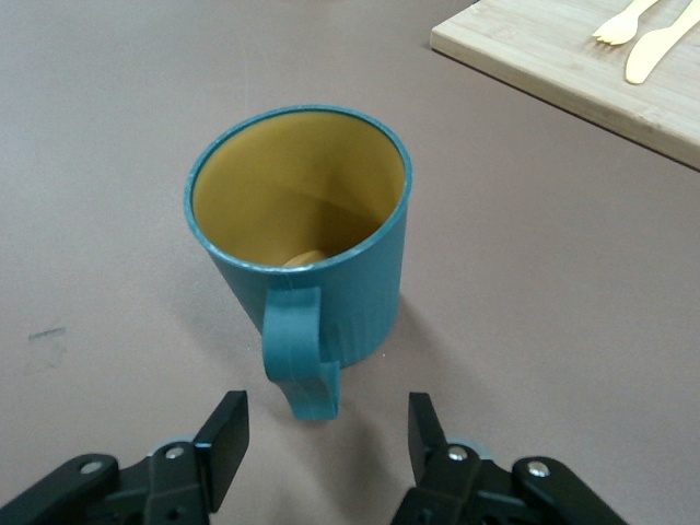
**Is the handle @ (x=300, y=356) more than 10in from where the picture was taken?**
No.

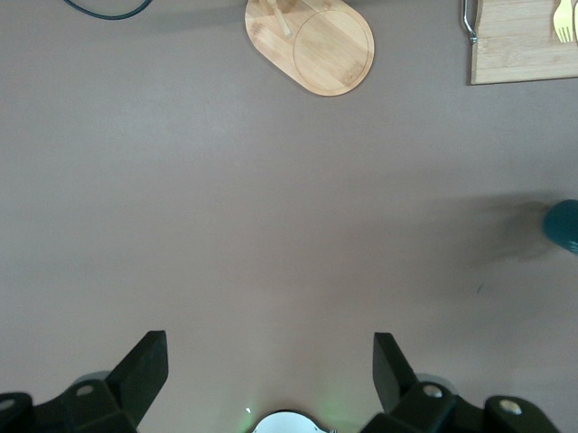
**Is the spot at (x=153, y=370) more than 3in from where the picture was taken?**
Yes.

